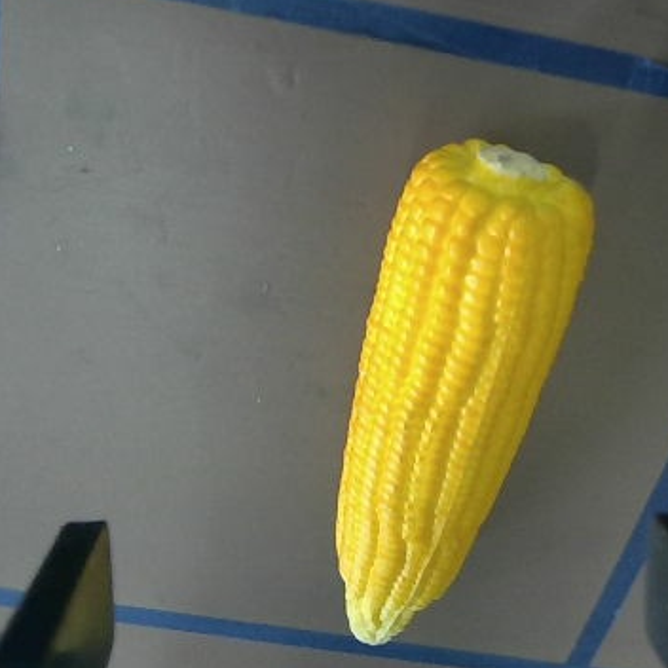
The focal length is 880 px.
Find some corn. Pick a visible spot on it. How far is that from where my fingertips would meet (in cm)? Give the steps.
Where the fingertips would meet: at (370, 538), depth ≈ 16.0 cm
Corn: at (490, 240), depth ≈ 21.1 cm
Ahead = object depth - fingertip depth = 21.1 - 16.0 = 5.1 cm
Right of the fingertips ≈ 3.2 cm
Down from the fingertips ≈ -5.3 cm
Straight-line distance = √(ahead² + right² + down²) = √(5.1² + 3.2² + (-5.3)²) = 8.0 cm
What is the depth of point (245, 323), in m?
0.274
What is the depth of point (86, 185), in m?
0.252
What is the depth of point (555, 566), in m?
0.321
